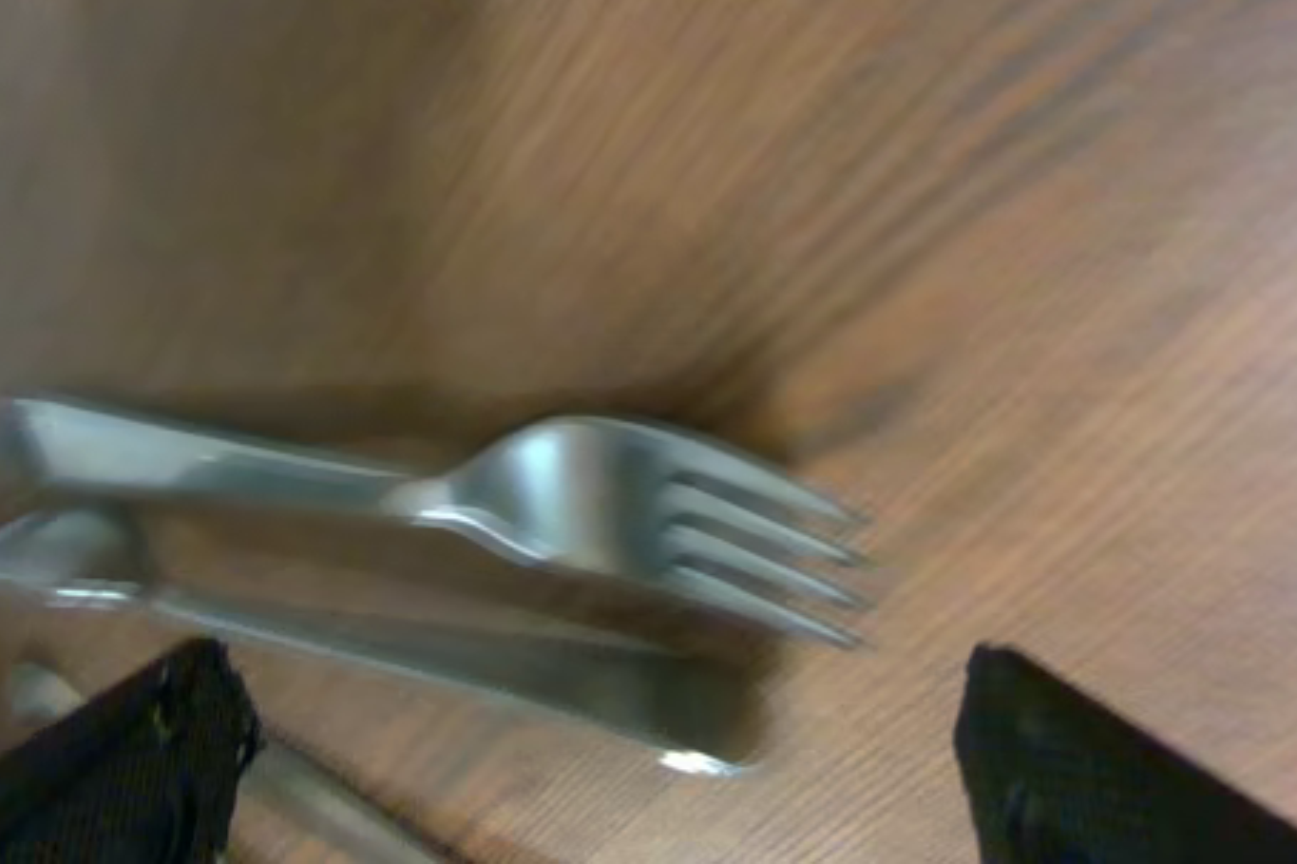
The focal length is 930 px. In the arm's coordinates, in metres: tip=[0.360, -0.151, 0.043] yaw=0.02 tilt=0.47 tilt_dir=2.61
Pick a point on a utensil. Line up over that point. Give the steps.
Utensil: at (69, 554)
Where the gripper would land: (730, 517)
Offset right in the image: about -0.131 m
Offset up in the image: about -0.024 m
Image right, in the arm's axes = (cos(yaw), sin(yaw)) = (cos(0.02), sin(0.02)) = (1.000, 0.020)
Image up, in the arm's axes = (-sin(yaw), cos(yaw)) = (-0.020, 1.000)
Move = offset right * image right + offset up * image up = -0.131 * (1.000, 0.020) + (-0.024) * (-0.020, 1.000) = (-0.131, -0.027) m
Goal = tip + move = (0.360, -0.151) + (-0.131, -0.027) = (0.229, -0.178) m
Length of the move = sqrt((-0.131)^2 + (-0.027)^2) = 0.134 m
Lined up before moving (within 0.02 m)? 0.134 >= 0.02, so no
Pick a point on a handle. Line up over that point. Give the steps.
Handle: at (86, 449)
Where the gripper would land: (730, 517)
Offset right in the image: about -0.138 m
Offset up in the image: about -0.006 m, ignoring height (the point only appears above the landing spot because of the viewpoint)
Image right, in the arm's axes = (cos(yaw), sin(yaw)) = (cos(0.02), sin(0.02)) = (1.000, 0.020)
Image up, in the arm's axes = (-sin(yaw), cos(yaw)) = (-0.020, 1.000)
Move = offset right * image right + offset up * image up = -0.138 * (1.000, 0.020) + (-0.006) * (-0.020, 1.000) = (-0.138, -0.009) m
Goal = tip + move = (0.360, -0.151) + (-0.138, -0.009) = (0.222, -0.160) m
Length of the move = sqrt((-0.138)^2 + (-0.009)^2) = 0.138 m
Lined up before moving (within 0.02 m)? 0.138 >= 0.02, so no
